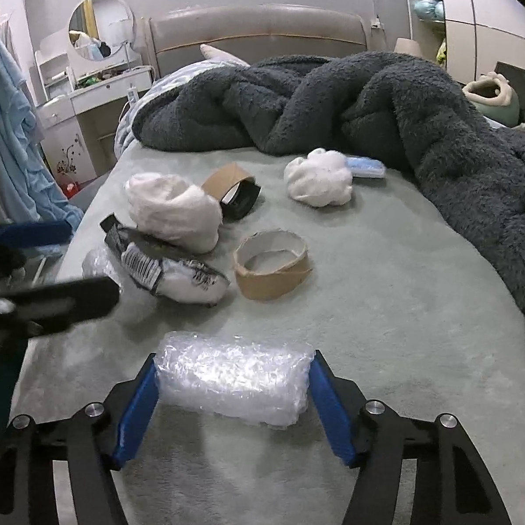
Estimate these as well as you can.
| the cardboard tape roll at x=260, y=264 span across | 4.5 centimetres |
